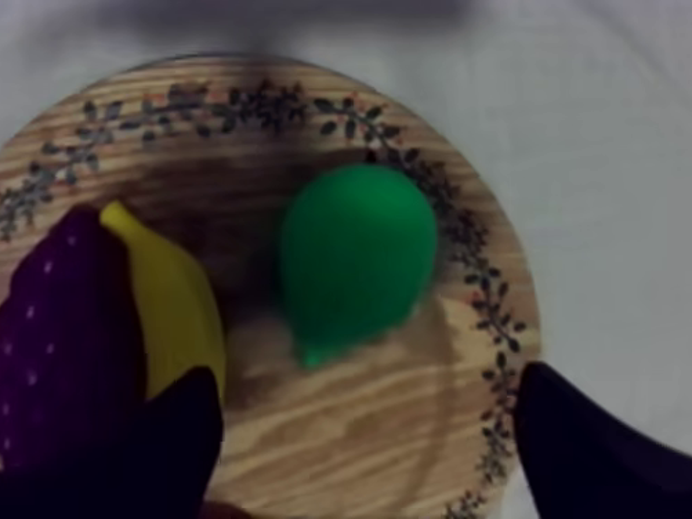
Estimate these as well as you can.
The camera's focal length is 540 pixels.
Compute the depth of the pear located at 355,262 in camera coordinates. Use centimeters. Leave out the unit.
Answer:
17.9
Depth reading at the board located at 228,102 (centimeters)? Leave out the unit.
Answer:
20.5
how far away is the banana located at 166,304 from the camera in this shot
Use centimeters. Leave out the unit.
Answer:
19.7
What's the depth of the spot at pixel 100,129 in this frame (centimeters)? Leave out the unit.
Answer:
19.5
